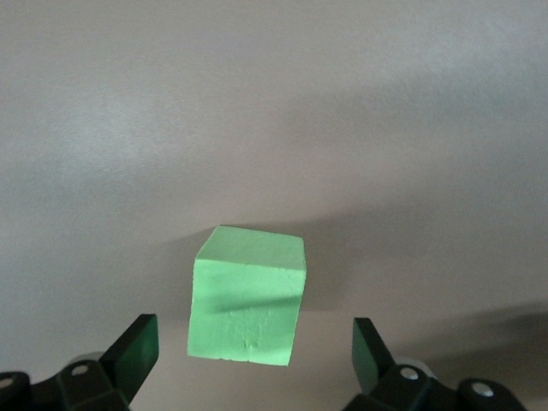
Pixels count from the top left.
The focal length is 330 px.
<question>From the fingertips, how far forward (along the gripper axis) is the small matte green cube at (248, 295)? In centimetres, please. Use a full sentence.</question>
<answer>The approach-axis offset between the TCP and the small matte green cube at (248, 295) is 1.7 centimetres.</answer>
